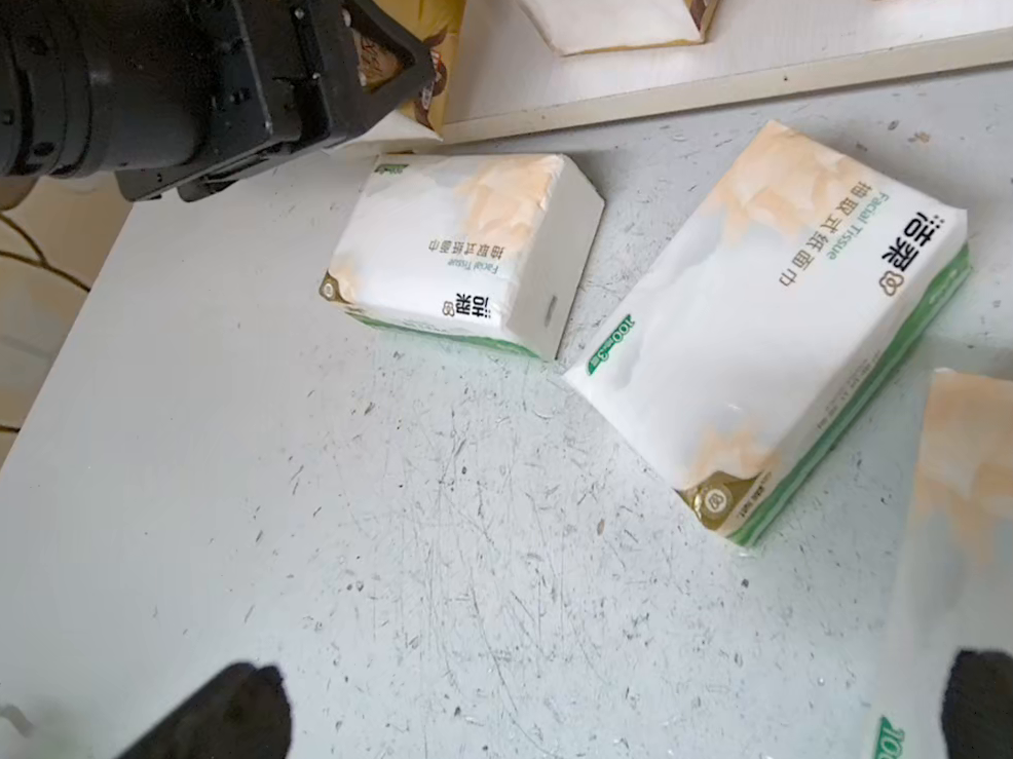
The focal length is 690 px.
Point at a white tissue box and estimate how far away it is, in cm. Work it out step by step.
Location: (464, 240)
Edges: (444, 334), (479, 155)
Span in pixels = √((479 − 444)² + (334 − 155)²) = 182 px
Real span ≈ 8.9 cm
Depth = focal length × real span / span in pixels = 690 × 8.9 / 182 = 33.7 cm
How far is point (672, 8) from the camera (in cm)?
29.5
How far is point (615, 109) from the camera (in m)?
0.33
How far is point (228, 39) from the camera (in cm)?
23.4
